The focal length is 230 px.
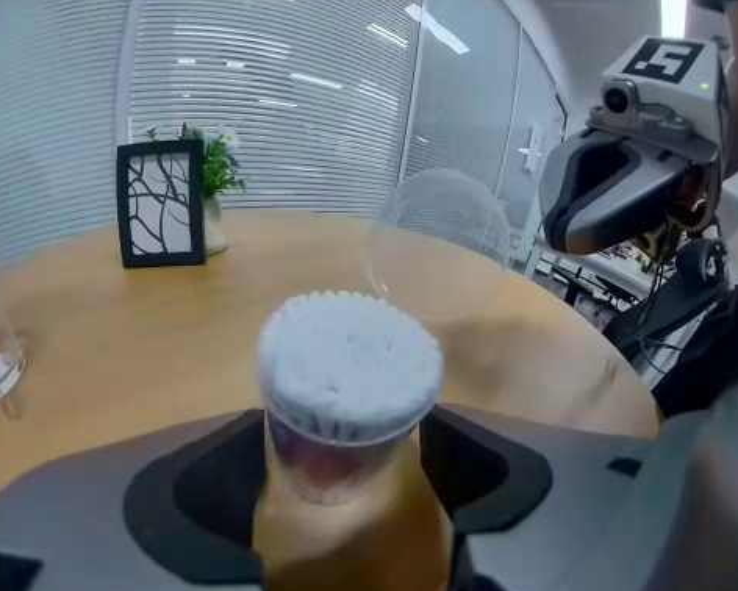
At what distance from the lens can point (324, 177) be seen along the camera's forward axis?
841mm

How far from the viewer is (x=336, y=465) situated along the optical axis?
0.070m

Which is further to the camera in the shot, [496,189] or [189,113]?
[496,189]

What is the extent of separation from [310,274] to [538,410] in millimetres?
261

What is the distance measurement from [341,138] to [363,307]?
942 mm

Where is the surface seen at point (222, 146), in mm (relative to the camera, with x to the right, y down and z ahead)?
(-168, -177, 214)

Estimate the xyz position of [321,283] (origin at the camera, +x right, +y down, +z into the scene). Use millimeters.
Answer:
(-54, -13, 263)

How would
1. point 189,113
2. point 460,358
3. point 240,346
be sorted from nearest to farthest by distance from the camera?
point 240,346, point 460,358, point 189,113

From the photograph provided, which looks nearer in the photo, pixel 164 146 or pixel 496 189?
pixel 164 146

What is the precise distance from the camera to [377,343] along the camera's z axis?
8.0 cm

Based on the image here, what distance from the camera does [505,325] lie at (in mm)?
241

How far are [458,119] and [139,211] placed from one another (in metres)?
1.482

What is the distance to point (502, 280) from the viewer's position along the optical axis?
0.379 m

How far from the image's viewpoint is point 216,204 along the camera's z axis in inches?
10.64

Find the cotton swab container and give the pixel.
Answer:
[349,369]

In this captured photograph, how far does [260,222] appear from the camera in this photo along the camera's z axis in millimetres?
491

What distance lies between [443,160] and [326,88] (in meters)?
0.751

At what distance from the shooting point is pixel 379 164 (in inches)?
37.76
